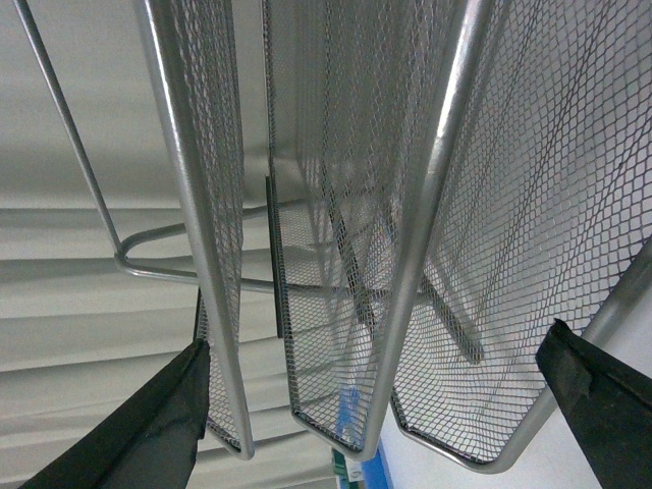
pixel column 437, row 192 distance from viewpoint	89 mm
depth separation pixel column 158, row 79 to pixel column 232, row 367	51 mm
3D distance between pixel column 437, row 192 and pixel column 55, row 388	697 mm
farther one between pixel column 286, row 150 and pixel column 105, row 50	pixel column 286, row 150
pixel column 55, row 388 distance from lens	595 mm
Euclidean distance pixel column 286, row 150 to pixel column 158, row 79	369 mm
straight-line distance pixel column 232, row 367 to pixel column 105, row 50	357 mm
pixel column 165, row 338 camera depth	579 mm
